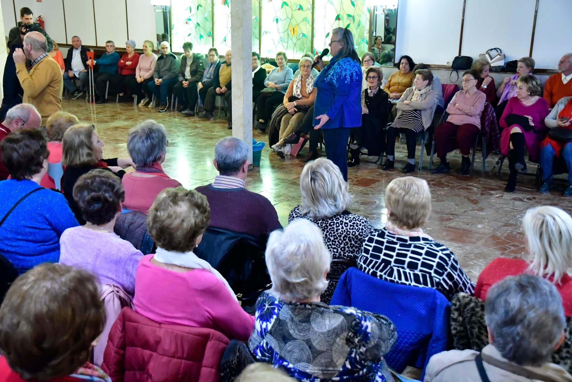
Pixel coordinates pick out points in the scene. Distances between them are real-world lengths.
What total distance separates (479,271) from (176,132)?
5684 mm

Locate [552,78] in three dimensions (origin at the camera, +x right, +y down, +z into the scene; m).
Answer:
(3.08, -1.30, 6.33)

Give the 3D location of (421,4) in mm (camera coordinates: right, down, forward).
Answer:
(1970, -2705, 7945)

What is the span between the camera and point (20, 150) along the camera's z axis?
2.48 meters

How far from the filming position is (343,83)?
15.5 ft

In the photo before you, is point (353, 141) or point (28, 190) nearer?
point (28, 190)

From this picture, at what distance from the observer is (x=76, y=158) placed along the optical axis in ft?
9.67

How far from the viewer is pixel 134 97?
35.6 ft

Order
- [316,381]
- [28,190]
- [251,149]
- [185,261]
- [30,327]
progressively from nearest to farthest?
[30,327], [316,381], [185,261], [28,190], [251,149]

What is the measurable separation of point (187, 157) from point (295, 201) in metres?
2.13

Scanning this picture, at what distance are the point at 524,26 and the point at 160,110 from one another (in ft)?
20.8

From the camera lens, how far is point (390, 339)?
5.19 feet

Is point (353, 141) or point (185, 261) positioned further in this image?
point (353, 141)

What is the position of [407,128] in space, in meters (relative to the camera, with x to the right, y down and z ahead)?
(1.37, -0.71, 6.18)

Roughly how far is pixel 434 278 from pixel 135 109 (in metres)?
9.16

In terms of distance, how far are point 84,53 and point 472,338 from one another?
11432 millimetres

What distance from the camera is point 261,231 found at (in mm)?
2531

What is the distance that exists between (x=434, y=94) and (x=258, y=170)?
215cm

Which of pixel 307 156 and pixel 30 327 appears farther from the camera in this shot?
pixel 307 156

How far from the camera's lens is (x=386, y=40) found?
8.35 meters

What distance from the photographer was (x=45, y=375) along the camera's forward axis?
1.20 metres

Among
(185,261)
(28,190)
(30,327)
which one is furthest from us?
(28,190)

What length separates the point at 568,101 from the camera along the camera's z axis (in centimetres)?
540
